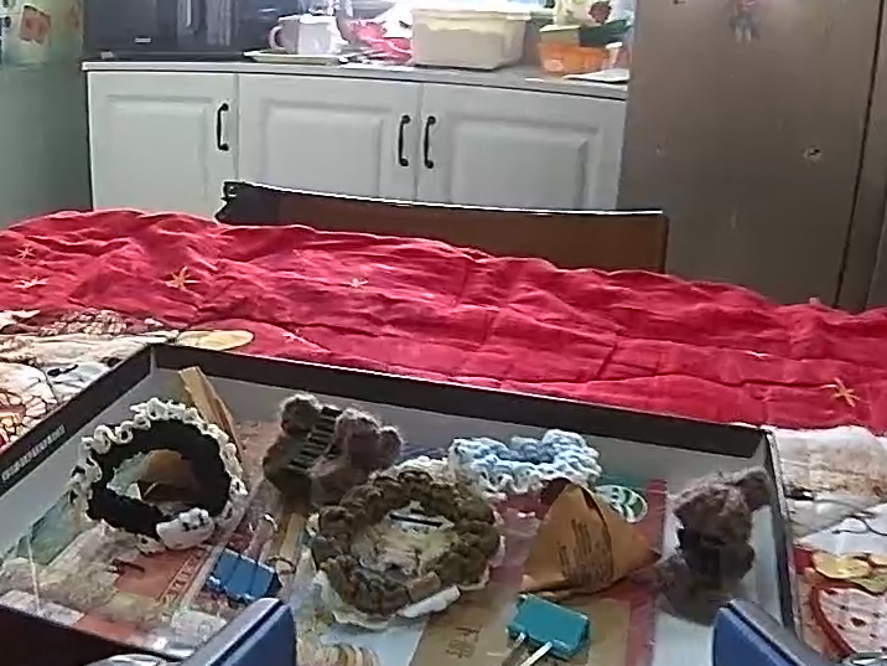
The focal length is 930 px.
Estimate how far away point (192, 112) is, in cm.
203.7
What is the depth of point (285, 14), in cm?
212.5
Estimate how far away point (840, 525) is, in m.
0.420
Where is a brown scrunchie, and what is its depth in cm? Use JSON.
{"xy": [364, 586], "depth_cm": 32.6}
